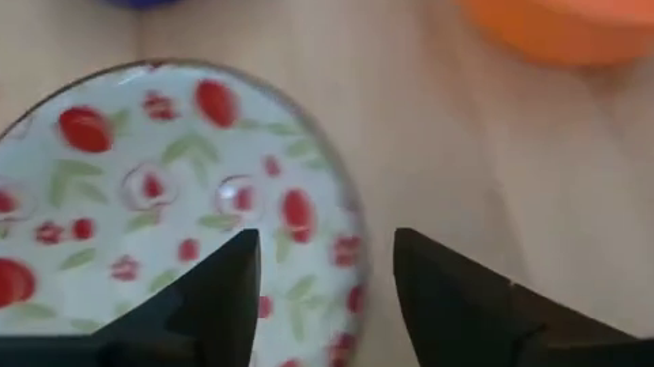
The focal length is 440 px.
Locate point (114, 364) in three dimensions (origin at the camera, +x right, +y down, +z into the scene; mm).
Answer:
(-18, 15, 36)

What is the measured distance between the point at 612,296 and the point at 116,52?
0.219m

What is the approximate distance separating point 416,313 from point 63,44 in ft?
0.648

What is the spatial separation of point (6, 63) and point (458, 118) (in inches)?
8.10

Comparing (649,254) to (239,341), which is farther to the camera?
(649,254)

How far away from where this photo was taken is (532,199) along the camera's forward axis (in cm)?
16.7

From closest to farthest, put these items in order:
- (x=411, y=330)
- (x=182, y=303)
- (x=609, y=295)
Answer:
(x=182, y=303) → (x=411, y=330) → (x=609, y=295)

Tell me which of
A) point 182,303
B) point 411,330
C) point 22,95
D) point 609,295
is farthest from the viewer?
point 22,95

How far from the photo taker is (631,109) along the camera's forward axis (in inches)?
6.94

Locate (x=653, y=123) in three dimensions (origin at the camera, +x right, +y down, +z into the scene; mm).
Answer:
(122, -23, 174)

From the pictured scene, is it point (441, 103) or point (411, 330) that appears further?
point (441, 103)

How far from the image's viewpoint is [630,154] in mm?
171

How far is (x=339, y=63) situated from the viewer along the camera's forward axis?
0.186 metres

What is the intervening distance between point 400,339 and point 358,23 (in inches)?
5.07

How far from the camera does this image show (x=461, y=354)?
76mm

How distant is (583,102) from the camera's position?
0.583ft

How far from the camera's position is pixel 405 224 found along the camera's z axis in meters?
0.166

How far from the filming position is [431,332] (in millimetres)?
87

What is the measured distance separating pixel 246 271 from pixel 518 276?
4.40 inches

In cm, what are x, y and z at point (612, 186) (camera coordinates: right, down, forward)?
(10.3, 0.1, 16.8)

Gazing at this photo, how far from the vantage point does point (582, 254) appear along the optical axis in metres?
0.161

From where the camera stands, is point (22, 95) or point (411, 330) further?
point (22, 95)

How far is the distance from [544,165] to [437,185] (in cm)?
4.1
